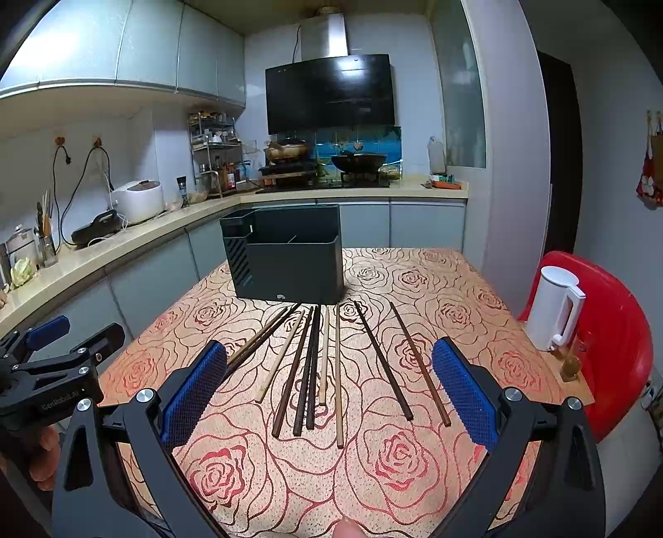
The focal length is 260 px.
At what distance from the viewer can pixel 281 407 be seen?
25.0cm

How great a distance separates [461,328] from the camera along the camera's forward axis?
13.68 inches

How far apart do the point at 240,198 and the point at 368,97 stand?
1.014 meters

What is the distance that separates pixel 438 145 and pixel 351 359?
5.130ft

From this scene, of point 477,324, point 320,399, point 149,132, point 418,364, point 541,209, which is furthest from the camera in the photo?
point 149,132

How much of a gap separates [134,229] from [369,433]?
1.123 metres

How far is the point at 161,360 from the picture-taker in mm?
311

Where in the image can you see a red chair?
(613, 331)

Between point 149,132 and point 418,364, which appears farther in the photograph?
point 149,132

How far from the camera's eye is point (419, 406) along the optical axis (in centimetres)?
23.5

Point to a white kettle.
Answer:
(555, 306)

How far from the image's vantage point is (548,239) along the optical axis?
84.3cm

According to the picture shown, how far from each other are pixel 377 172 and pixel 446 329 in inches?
48.53

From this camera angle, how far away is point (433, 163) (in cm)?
145.5

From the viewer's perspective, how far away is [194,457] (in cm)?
17.8

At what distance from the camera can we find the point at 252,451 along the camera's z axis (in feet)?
0.640

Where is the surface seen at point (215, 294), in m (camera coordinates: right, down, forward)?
(-0.243, 0.050, 0.505)

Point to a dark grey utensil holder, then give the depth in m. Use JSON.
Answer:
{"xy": [290, 257], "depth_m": 0.421}

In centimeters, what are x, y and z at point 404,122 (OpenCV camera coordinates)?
(49.8, -99.4, 144.6)

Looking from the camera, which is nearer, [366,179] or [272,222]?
[272,222]
